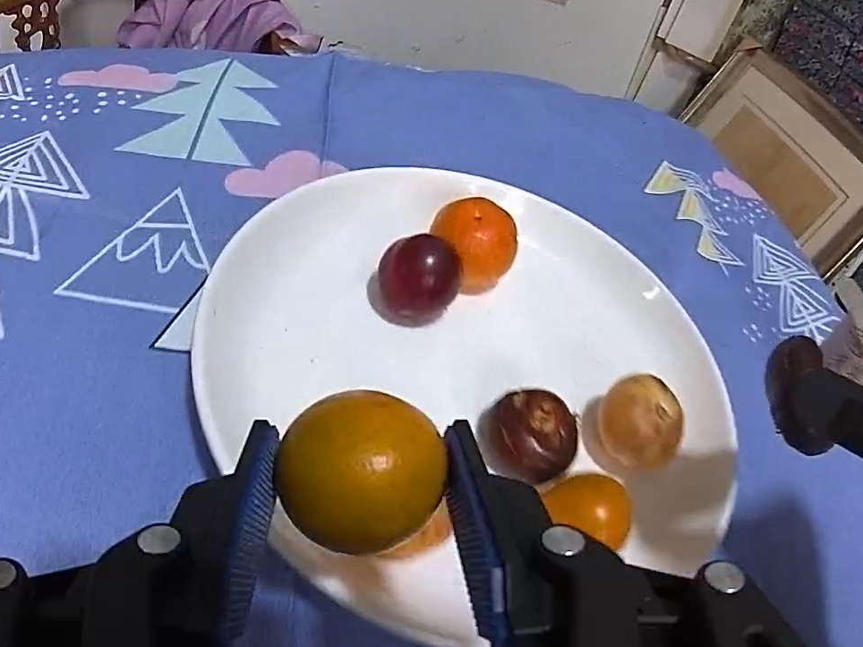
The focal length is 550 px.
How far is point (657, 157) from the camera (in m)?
0.475
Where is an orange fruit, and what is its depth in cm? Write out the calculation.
Location: (479, 226)
Edges: (458, 199), (499, 278)
Size in pixels = √((499 - 458)² + (278 - 199)²) = 89 px
Real size ≈ 4.5 cm
Distance = focal length × real size / size in pixels = 550 × 4.5 / 89 = 27.8 cm
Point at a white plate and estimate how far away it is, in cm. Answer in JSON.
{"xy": [289, 331], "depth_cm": 24.7}
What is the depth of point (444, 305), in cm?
25.6
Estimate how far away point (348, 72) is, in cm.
44.2
